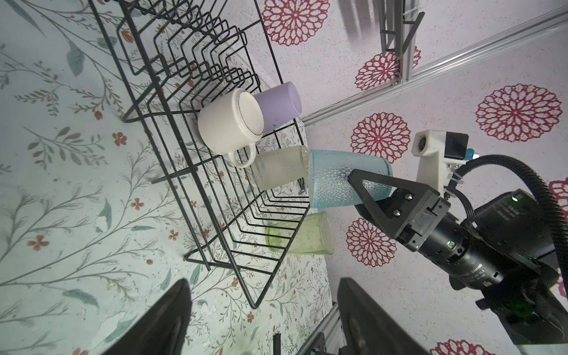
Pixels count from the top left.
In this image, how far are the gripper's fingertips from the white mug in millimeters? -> 245 millimetres
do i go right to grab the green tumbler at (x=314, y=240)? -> yes
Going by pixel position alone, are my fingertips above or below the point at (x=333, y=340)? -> above
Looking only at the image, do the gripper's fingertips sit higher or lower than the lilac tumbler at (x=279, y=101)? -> lower
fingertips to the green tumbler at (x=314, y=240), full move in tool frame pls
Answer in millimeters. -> 97 millimetres right, 196 millimetres down and 234 millimetres forward
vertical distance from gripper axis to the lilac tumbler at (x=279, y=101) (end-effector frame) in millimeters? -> 39 millimetres up
